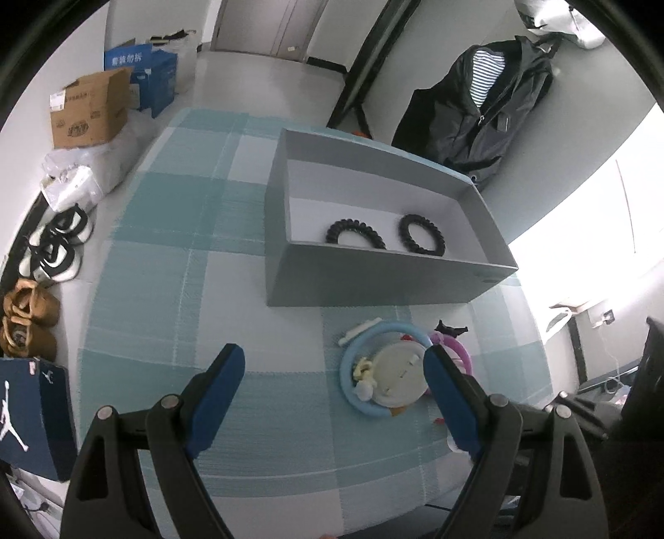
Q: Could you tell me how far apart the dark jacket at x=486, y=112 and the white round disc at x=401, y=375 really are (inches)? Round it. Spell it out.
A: Nineteen inches.
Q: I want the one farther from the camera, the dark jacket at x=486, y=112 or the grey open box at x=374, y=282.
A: The dark jacket.
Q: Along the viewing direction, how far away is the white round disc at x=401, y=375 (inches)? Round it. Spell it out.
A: Five inches.
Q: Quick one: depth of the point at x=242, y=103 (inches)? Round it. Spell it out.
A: Thirty-nine inches.
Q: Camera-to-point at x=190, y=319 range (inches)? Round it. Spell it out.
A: Five inches.
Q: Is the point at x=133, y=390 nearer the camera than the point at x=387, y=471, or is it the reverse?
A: The point at x=133, y=390.
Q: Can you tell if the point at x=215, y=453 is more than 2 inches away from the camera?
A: Yes.
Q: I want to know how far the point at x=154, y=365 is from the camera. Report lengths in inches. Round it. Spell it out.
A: Four inches.
